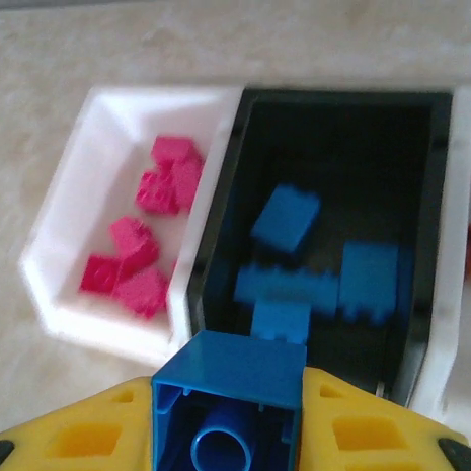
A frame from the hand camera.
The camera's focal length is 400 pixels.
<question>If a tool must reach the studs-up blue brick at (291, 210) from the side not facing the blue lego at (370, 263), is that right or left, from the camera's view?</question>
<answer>left</answer>
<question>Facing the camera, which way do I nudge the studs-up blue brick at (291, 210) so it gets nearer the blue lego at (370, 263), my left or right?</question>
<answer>left</answer>
